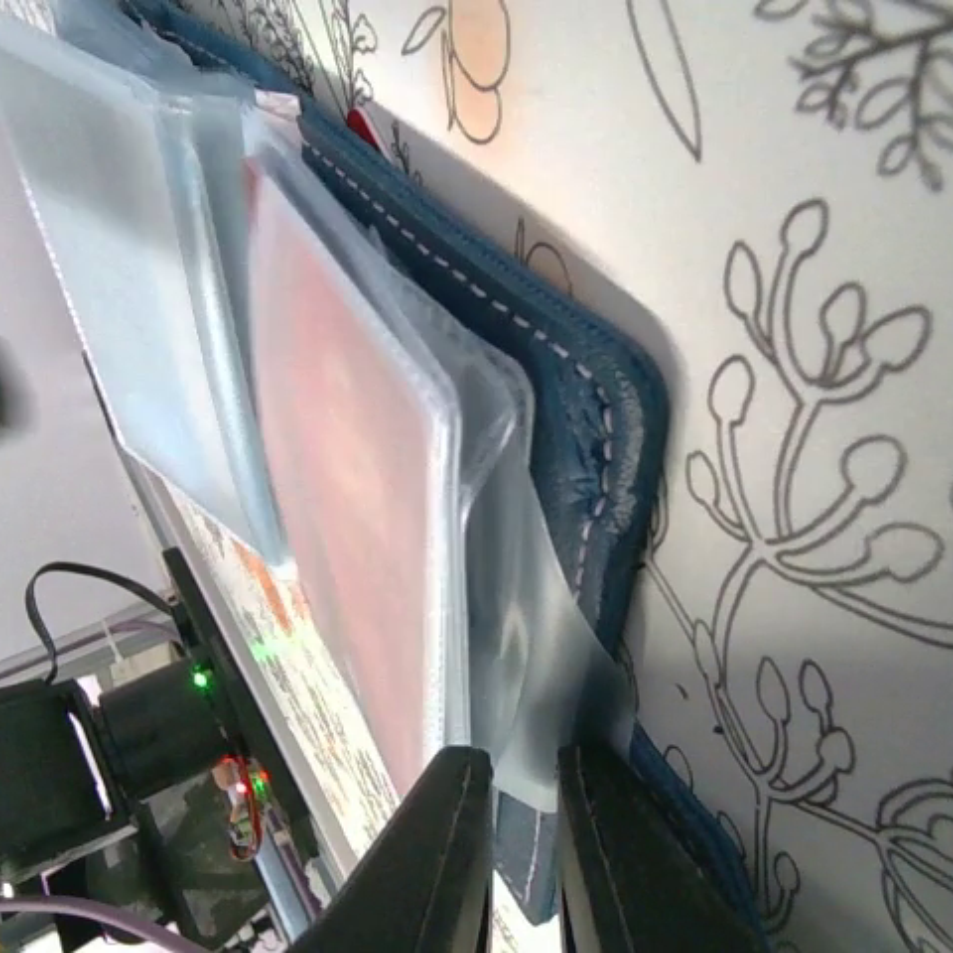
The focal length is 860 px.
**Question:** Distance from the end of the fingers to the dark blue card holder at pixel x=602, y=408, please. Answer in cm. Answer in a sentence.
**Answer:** The gap from the gripper tips to the dark blue card holder at pixel x=602, y=408 is around 5.0 centimetres.

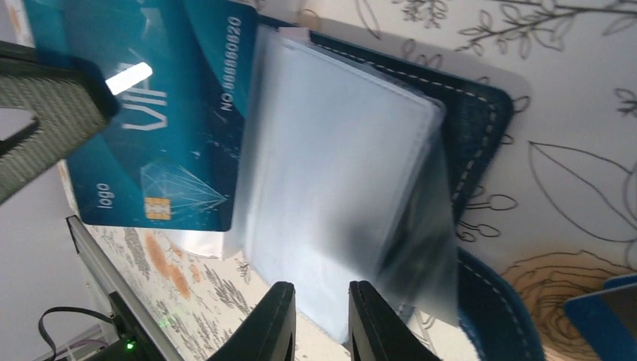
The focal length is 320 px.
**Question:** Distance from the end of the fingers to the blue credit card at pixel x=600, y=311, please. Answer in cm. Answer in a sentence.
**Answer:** The gap from the gripper tips to the blue credit card at pixel x=600, y=311 is around 6.4 centimetres.

